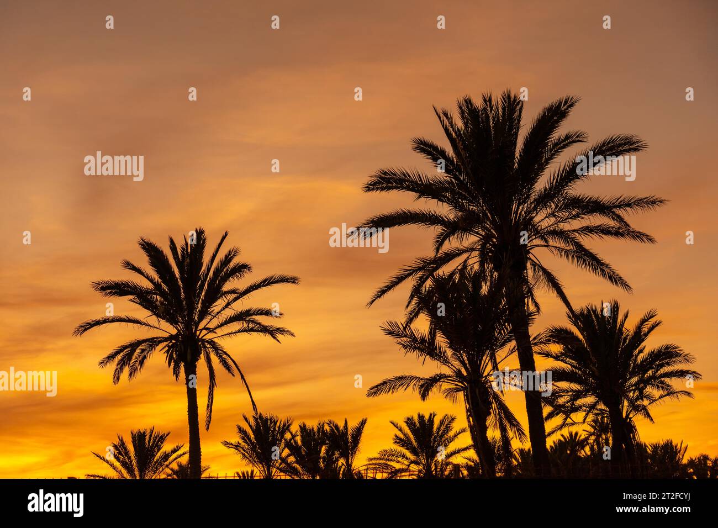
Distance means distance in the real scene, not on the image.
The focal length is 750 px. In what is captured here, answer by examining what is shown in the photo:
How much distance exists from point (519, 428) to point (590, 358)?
9.05 meters

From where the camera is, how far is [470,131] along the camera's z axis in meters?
22.6

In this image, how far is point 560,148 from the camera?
22.8 metres

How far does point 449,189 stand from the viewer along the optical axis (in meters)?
22.8

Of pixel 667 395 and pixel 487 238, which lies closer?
pixel 487 238

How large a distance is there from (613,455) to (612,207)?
10225mm

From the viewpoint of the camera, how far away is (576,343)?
2080cm

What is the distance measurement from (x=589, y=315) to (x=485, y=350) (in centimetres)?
1016

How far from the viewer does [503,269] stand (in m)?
20.9

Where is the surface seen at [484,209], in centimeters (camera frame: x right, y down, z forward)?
(386, -167, 2291)

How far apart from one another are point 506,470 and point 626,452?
1106 cm

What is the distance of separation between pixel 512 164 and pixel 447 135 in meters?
2.18

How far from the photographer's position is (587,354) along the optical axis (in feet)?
90.0

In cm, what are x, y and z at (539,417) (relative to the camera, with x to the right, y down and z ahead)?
(530, 450, 2186)

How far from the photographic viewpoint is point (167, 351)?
89.8 feet

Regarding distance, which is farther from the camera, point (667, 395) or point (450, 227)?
point (667, 395)

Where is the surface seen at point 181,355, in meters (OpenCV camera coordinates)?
(-6.46, 3.35, 27.16)

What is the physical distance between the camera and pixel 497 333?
64.6 feet

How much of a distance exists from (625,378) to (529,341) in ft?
29.6

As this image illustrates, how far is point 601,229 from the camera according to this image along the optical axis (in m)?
22.9
